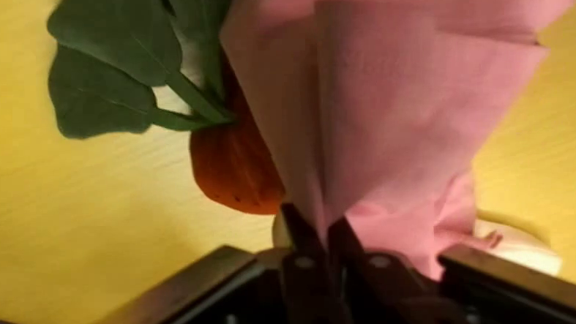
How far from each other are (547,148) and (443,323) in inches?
12.76

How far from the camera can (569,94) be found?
0.372 m

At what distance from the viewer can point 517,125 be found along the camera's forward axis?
0.375 meters

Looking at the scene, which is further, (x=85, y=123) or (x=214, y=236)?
(x=214, y=236)

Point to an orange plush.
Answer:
(238, 167)

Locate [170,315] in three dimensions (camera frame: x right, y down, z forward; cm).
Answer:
(-2.3, 3.0, 10.1)

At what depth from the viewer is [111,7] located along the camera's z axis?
0.950 ft

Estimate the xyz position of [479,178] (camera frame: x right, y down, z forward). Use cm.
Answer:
(13.1, 1.2, 38.9)

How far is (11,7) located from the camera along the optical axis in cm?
29.3

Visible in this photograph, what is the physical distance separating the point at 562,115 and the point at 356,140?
274 mm

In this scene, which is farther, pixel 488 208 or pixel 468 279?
pixel 488 208

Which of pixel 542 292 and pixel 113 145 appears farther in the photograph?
pixel 113 145

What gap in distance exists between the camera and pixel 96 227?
357 mm

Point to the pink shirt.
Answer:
[384, 90]

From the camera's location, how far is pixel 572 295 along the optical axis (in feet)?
0.377

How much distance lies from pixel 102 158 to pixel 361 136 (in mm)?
230

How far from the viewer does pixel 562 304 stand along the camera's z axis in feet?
0.361

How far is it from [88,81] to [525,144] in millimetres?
287

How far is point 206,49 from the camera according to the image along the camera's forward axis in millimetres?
300
